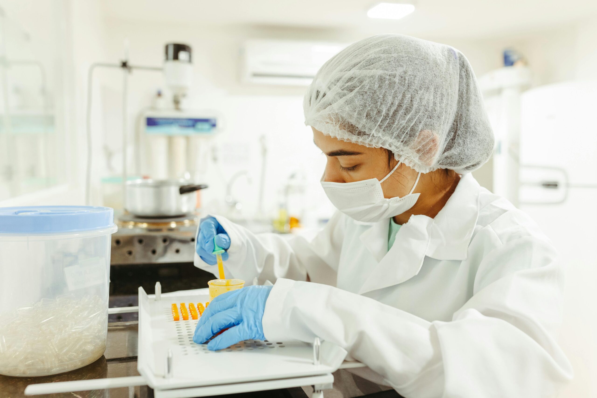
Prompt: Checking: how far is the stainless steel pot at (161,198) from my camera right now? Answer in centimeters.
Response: 177.2 centimeters.

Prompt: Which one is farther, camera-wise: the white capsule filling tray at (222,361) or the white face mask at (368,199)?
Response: The white face mask.

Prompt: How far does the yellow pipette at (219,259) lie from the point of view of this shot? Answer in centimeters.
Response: 115.6 centimeters.

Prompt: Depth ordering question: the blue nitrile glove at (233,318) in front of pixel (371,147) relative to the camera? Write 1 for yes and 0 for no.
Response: 1

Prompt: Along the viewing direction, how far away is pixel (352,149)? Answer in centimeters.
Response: 107.3 centimeters.

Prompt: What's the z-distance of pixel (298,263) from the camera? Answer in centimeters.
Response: 137.0 centimeters.

